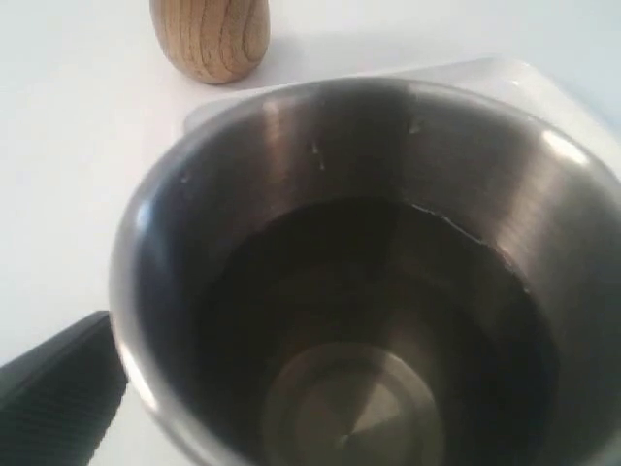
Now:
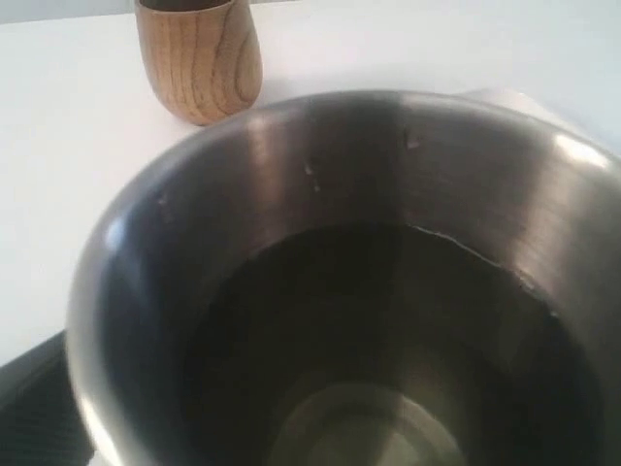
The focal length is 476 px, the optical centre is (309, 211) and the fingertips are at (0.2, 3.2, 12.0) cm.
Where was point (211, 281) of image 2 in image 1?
[221, 249]
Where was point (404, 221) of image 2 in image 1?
[400, 199]
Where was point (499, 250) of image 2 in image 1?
[483, 230]
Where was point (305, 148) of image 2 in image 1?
[313, 129]
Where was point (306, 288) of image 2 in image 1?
[307, 253]
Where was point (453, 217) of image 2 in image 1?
[446, 198]
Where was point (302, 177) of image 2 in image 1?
[308, 156]
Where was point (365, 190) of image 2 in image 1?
[367, 168]
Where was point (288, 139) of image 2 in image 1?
[298, 121]
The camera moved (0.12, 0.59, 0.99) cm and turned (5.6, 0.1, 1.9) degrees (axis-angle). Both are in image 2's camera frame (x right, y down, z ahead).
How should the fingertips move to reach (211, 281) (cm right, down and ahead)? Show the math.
In image 1: (221, 249)
Lens distortion: small
Without the rotation = (221, 249) rotated by (-5.6, -0.1, -1.9) degrees = (221, 299)
Shift in y = 299 - 281 = 18 px
Pixels from centre = 299 - 211 = 88 px
Depth = (focal length * move down - pixels from centre * move ahead) / shift = (476 * 0.59 - 88 * 0.99) / 18 = (280.84 - 87.12) / 18 = 193.72 / 18 = 10.8 cm
Right of the camera = (x - centre x) * depth / focal length = (211 - 309) * 10.8 / 476 = -2.2 cm
Down from the camera = (y - centre y) * depth / focal length = (281 - 211) * 10.8 / 476 = 1.6 cm
From the fingertips = (right, down, depth) - fingertips = (-2.2, 1.6, 10.8) - (0.2, 3.2, 12.0) = (-2.4, -1.6, -1.2) cm
Between the fingers? no
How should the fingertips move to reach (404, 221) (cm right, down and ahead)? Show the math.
In image 1: (400, 199)
Lens distortion: small
Without the rotation = (400, 199) rotated by (-5.6, -0.1, -1.9) degrees = (400, 243)
Shift in y = 243 - 221 = 22 px
Pixels from centre = 243 - 211 = 32 px
Depth = (focal length * move down - pixels from centre * move ahead) / shift = (476 * 0.59 - 32 * 0.99) / 22 = (280.84 - 31.68) / 22 = 249.16 / 22 = 11.3 cm
Right of the camera = (x - centre x) * depth / focal length = (404 - 309) * 11.3 / 476 = 2.3 cm
Down from the camera = (y - centre y) * depth / focal length = (221 - 211) * 11.3 / 476 = 0.2 cm
From the fingertips = (right, down, depth) - fingertips = (2.3, 0.2, 11.3) - (0.2, 3.2, 12.0) = (2.1, -3.0, -0.7) cm
Between the fingers? no
